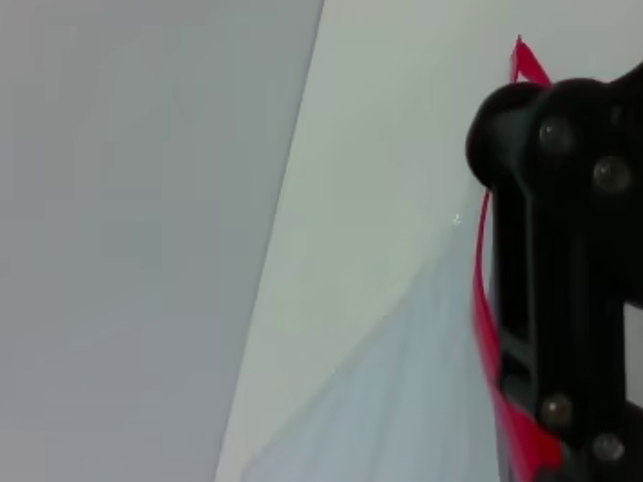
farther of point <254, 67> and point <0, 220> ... point <254, 67>
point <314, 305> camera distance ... 52 cm
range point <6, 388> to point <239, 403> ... 12 cm
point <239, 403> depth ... 52 cm
